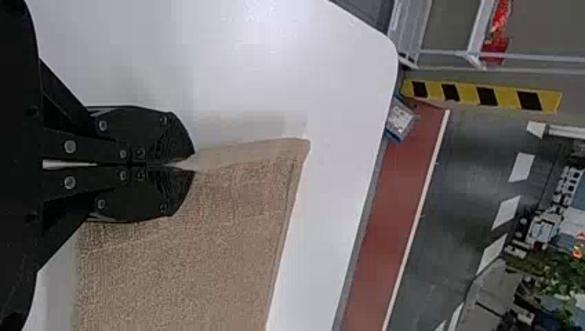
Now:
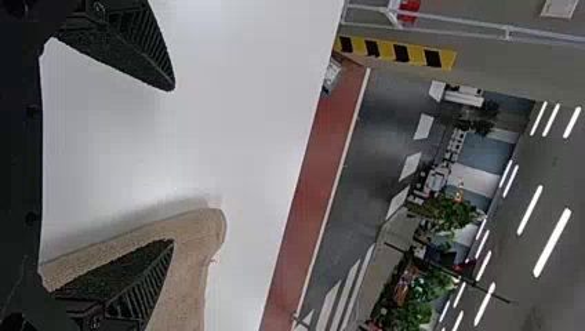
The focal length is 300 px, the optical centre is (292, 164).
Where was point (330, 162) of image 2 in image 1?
[405, 212]
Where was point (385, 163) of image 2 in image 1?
[473, 210]
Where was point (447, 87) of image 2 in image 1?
[551, 123]
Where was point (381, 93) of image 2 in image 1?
[464, 133]
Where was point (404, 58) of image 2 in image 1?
[492, 102]
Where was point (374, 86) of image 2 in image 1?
[455, 126]
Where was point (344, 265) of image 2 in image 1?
[426, 325]
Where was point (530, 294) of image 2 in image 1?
out of view
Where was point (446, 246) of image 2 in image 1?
[564, 313]
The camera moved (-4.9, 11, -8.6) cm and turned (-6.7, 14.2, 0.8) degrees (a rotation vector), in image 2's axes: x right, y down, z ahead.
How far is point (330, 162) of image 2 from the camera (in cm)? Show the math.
Same point in image 1: (405, 212)
Lens distortion: small
Corrected for the turn = (405, 212) rotated by (6.7, -14.2, -0.8) degrees = (325, 174)
Disparity in y = 174 - 162 = 12 px
Pixels from centre = 174 - 164 = 10 px
Depth = (focal length × move down - pixels from centre × move ahead) / disparity = (300 × 11 - 10 × (-8.6)) / 12 = (3300 - (-86)) / 12 = 3386 / 12 = 282.2 cm
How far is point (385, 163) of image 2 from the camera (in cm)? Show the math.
Same point in image 1: (473, 210)
Lens distortion: small
Corrected for the turn = (473, 210) rotated by (6.7, -14.2, -0.8) degrees = (382, 170)
Disparity in y = 170 - 163 = 7 px, too small to triangulate
Estimated depth ≈ 469.7 cm
